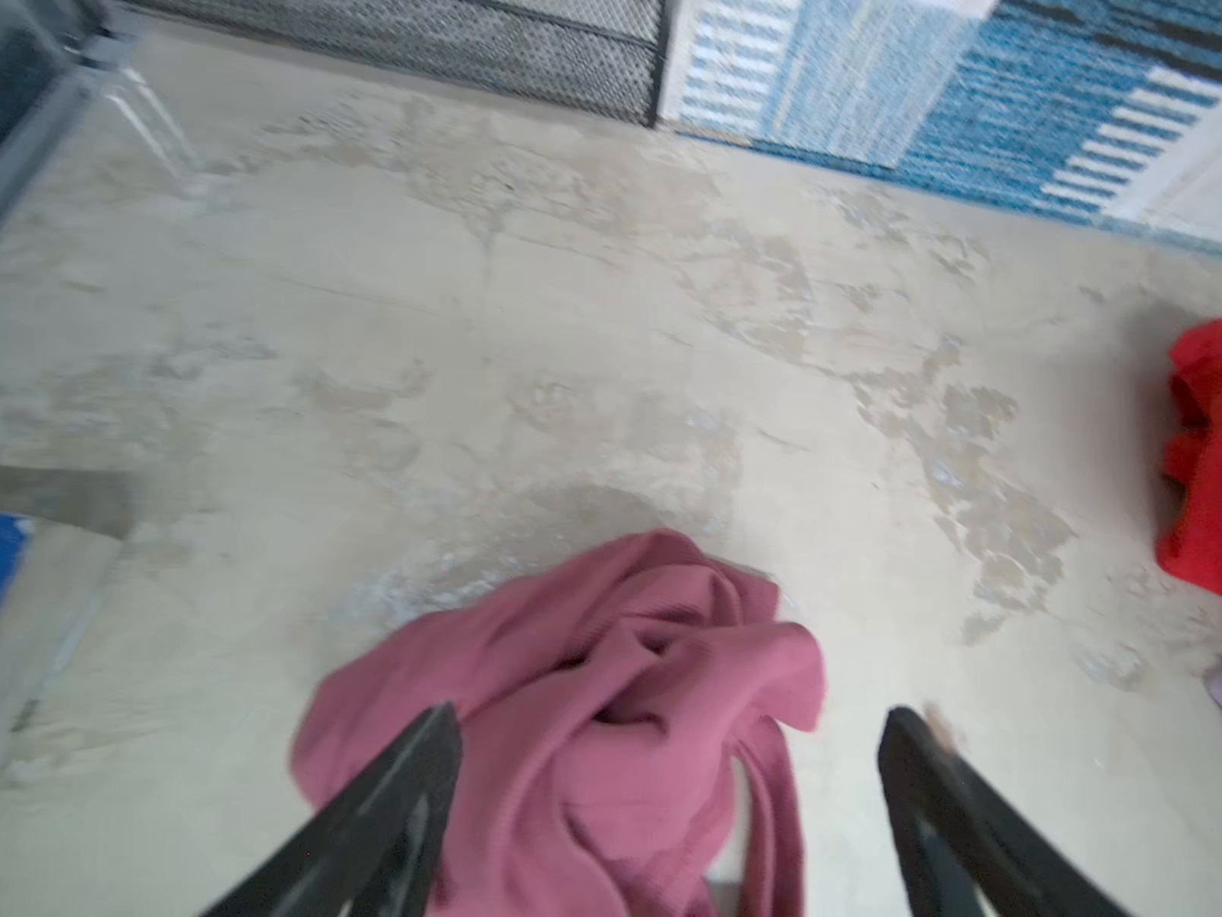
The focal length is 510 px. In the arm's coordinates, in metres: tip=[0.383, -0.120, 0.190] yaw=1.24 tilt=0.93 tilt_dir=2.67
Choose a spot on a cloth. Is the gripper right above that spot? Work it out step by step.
Cloth: at (626, 670)
Going straight down, the gripper lands at: (619, 728)
Offset right in the image ≈ 0.003 m
Offset up in the image ≈ 0.017 m
Image right, in the arm's axes = (cos(yaw), sin(yaw)) = (cos(1.24), sin(1.24)) = (0.325, 0.946)
Image up, in the arm's axes = (-sin(yaw), cos(yaw)) = (-0.946, 0.325)
Move = offset right × image right + offset up × image up = 0.003 × (0.325, 0.946) + 0.017 × (-0.946, 0.325) = (-0.015, 0.008) m
Goal = tip + move = (0.383, -0.120) + (-0.015, 0.008) = (0.368, -0.112) m
Distance to move = √((-0.015)² + 0.008²) = 0.017 m
Lined up (within 0.02 m)? 0.017 < 0.02, so yes
